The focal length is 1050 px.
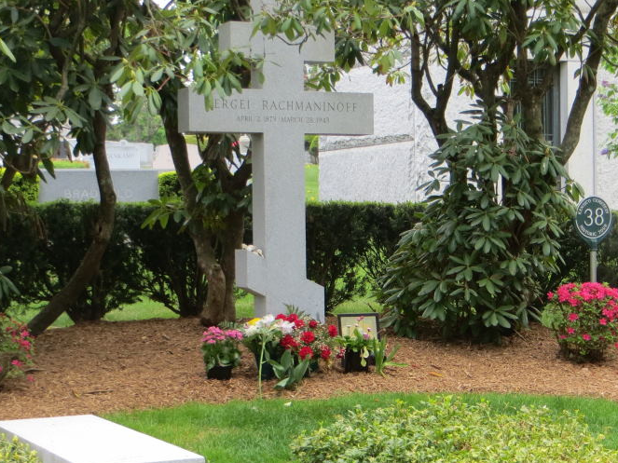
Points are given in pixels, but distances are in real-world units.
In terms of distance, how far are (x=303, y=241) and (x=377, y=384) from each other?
1607 mm

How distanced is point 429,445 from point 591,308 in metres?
4.13

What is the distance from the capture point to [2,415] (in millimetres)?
7481

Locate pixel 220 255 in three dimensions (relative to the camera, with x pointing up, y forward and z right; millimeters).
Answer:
(-262, 11346, -942)

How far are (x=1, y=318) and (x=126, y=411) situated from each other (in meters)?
1.44

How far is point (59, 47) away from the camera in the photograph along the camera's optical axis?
8.96m

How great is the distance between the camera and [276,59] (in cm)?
919

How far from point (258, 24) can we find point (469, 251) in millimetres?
3237

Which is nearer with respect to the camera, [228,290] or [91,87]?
[91,87]

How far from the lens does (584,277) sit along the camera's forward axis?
11.9 m

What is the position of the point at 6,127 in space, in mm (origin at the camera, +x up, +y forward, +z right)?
(778, 8110, -2266)

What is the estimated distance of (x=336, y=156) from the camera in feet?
70.1

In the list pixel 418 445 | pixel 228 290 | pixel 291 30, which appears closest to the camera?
pixel 418 445

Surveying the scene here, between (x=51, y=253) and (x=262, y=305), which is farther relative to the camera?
(x=51, y=253)

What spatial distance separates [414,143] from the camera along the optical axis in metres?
18.4

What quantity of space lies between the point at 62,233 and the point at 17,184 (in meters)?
1.21

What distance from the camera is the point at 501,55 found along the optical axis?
10403 mm

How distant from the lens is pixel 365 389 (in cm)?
799

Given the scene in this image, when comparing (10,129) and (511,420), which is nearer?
(511,420)

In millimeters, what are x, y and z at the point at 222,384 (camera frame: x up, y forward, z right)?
(-1188, 8193, -671)

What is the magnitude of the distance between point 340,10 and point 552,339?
164 inches

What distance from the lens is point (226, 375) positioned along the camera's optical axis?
8.31 metres

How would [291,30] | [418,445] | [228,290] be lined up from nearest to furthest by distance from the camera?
[418,445] < [291,30] < [228,290]
